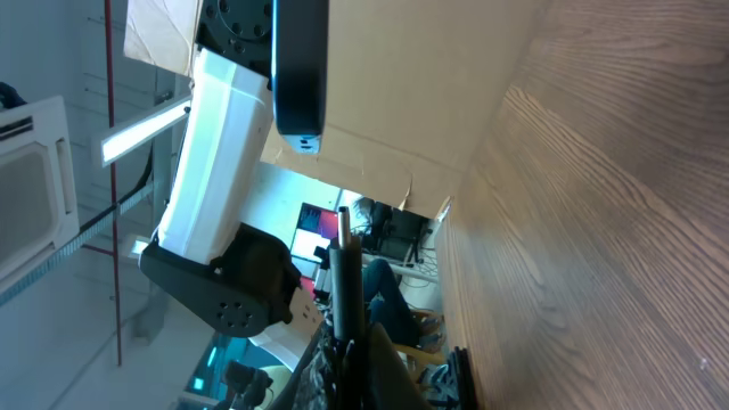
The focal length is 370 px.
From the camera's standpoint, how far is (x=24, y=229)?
175.5 cm

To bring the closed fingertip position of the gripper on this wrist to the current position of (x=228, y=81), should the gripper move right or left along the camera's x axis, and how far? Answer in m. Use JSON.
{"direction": "left", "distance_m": 0.089}

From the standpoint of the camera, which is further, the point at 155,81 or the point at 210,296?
the point at 155,81

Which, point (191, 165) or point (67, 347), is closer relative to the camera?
point (191, 165)

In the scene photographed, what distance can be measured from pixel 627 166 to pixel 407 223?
318.0 cm

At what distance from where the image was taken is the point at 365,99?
806 millimetres

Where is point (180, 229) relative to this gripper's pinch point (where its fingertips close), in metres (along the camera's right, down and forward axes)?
(-0.151, -0.013, 0.214)

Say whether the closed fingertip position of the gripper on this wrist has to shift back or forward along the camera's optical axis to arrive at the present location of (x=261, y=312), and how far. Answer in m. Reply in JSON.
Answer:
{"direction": "forward", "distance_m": 0.235}

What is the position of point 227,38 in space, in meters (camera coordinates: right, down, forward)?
(-0.085, -0.105, 0.234)

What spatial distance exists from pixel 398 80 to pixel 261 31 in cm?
58.6

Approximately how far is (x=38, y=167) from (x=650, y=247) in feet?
7.56

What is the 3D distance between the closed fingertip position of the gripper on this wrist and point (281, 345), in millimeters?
300

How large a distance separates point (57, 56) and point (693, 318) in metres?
3.36

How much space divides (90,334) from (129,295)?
426 mm

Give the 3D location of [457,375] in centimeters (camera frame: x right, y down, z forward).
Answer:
(14.2, 25.4, 54.3)

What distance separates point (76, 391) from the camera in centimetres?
295.2

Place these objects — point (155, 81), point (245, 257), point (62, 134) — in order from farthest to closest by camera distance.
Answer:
point (155, 81) > point (62, 134) > point (245, 257)

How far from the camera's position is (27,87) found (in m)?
2.34

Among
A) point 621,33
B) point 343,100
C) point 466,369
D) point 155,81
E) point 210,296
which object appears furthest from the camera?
point 155,81

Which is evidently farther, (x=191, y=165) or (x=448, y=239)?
(x=448, y=239)

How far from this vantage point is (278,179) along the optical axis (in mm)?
3465

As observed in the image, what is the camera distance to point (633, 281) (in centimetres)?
32.5

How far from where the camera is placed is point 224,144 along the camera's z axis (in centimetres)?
27.1

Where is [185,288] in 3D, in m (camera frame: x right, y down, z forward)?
(-0.154, 0.075, 0.323)

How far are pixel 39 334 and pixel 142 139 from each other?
1.75 m

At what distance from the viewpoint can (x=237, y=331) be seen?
340 millimetres

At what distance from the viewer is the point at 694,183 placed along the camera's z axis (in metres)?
0.30
